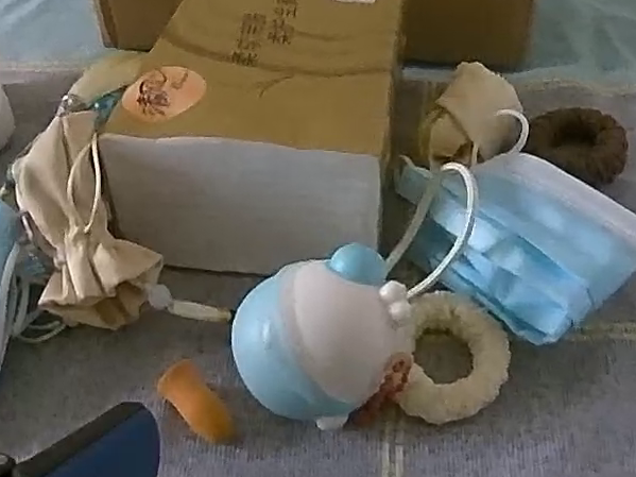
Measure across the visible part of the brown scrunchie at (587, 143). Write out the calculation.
Actual span ≈ 4.1 cm
Opposite edges: (536, 116), (625, 164)
Span in the image = √((625 − 536)² + (164 − 116)²) = 101 px
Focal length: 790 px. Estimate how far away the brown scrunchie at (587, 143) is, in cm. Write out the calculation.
Depth = focal length × actual span / span in the image = 790 × 4.1 / 101 = 32.1 cm
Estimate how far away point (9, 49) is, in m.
0.395
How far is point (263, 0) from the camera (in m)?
0.309
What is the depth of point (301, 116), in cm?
25.3
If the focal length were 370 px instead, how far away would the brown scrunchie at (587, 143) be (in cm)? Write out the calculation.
Depth = focal length × actual span / span in the image = 370 × 4.1 / 101 = 15.0 cm
